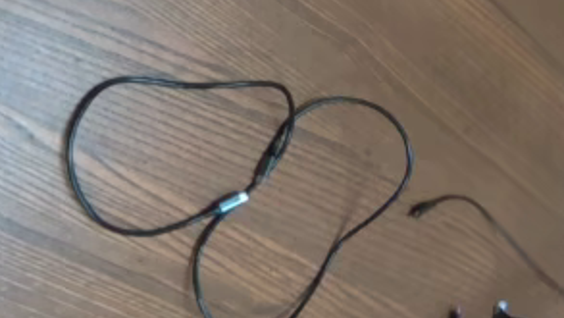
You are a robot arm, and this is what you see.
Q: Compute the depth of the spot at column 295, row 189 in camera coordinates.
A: 0.613 m
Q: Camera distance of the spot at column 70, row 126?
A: 0.468 m
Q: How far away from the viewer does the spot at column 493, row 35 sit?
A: 0.789 m
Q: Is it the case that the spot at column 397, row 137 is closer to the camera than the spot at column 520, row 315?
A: yep
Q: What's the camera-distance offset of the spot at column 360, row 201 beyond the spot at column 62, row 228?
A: 0.200 m
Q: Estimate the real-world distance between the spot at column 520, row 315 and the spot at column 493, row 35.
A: 0.358 m
